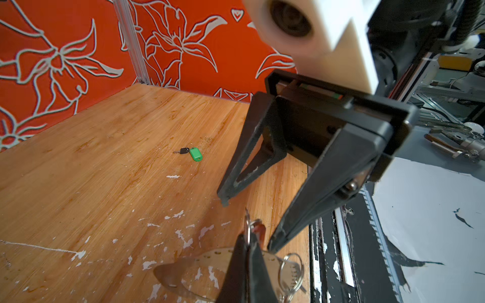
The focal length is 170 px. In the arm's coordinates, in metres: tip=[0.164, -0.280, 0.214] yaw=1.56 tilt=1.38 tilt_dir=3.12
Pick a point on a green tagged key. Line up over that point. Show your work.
Green tagged key: at (195, 153)
Where the gripper would land: below the image
Error right in the image ~ -0.121 m
Error up in the image ~ 0.287 m
Image right, in the arm's axes = (cos(yaw), sin(yaw)) = (cos(1.56), sin(1.56)) = (0.011, 1.000)
Image up, in the arm's axes = (-sin(yaw), cos(yaw)) = (-1.000, 0.011)
Move = error right * image right + error up * image up = -0.121 * (0.011, 1.000) + 0.287 * (-1.000, 0.011) = (-0.288, -0.118) m
Goal = tip + move = (0.164, -0.280) + (-0.288, -0.118) = (-0.124, -0.398) m
Length of the move = sqrt((-0.288)**2 + (-0.118)**2) = 0.311 m
Lined up to begin with (within 0.02 m)? 0.311 >= 0.02, so no
